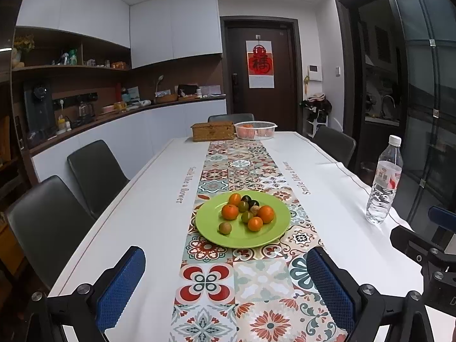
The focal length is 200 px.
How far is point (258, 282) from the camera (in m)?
0.30
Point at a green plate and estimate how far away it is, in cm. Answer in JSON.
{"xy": [209, 227], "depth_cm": 42.6}
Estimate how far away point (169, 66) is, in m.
1.92
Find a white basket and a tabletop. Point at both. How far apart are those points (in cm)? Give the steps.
White basket: at (254, 130), depth ≈ 107.6 cm
Tabletop: at (132, 231), depth ≈ 44.9 cm
Gap across the image ≈ 60.3 cm
Depth gap = 107.6 - 44.9 = 62.7 cm
Straight-line distance = √(gap across the image² + depth gap²) = √(60.3² + 62.7²) = 87.0 cm
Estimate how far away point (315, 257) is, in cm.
9.8
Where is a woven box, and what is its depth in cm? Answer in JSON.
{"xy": [212, 131], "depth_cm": 114.0}
